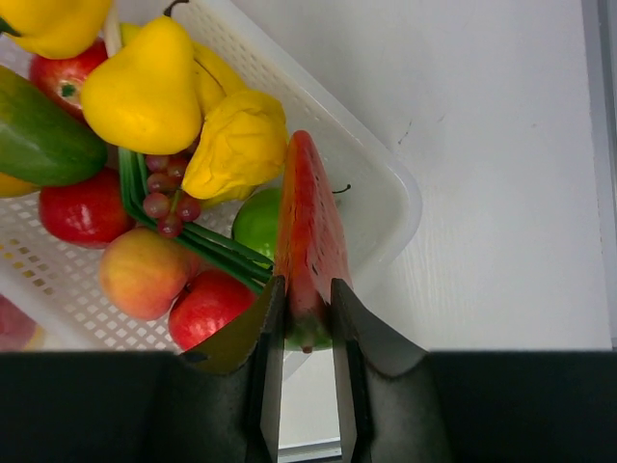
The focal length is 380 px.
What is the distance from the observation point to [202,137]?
0.880ft

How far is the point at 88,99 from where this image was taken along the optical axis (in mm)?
240

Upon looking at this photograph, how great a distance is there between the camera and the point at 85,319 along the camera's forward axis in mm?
300

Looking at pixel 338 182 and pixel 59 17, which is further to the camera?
pixel 338 182

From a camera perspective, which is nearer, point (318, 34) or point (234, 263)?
point (234, 263)

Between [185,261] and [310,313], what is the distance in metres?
0.207

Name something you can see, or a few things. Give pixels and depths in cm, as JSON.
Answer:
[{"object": "watermelon slice", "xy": [310, 236], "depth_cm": 16.3}]

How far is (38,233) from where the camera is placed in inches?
12.80

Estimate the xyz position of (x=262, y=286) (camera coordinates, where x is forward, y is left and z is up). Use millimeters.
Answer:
(291, 38, -39)

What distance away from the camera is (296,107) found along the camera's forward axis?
0.274 metres

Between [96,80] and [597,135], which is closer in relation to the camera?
[96,80]

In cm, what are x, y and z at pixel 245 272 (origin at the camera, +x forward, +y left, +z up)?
(29.2, 5.2, -2.8)

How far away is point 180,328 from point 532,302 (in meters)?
0.335

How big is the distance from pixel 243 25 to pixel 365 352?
24.8 centimetres

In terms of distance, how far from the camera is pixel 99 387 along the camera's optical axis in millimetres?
32

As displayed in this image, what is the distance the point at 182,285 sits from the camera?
0.315 m

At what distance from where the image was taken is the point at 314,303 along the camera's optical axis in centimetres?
14.4

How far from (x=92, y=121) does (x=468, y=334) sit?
1.232ft
